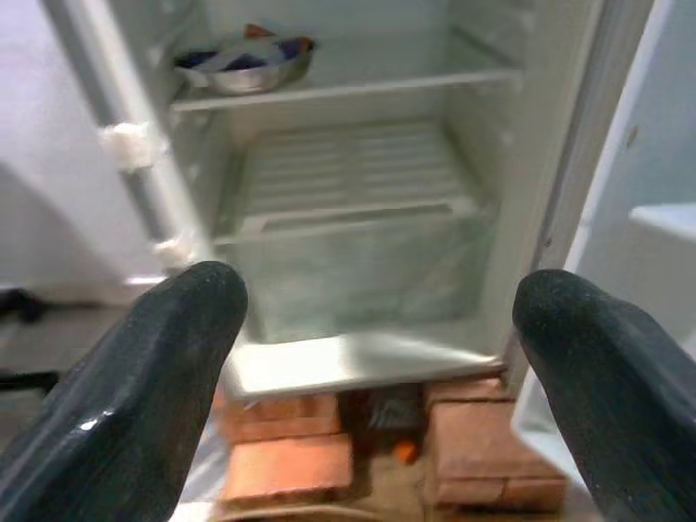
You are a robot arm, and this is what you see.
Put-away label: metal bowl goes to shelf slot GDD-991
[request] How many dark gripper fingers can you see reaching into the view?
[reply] Two
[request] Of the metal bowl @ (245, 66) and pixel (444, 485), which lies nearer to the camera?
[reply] metal bowl @ (245, 66)
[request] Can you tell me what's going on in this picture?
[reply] Two dark gripper fingers point toward an open, mostly empty refrigerator with a metal bowl on a shelf and reddish bricks beneath it.
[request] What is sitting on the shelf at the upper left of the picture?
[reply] A shallow metal bowl
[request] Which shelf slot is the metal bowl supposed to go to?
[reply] GDD-991
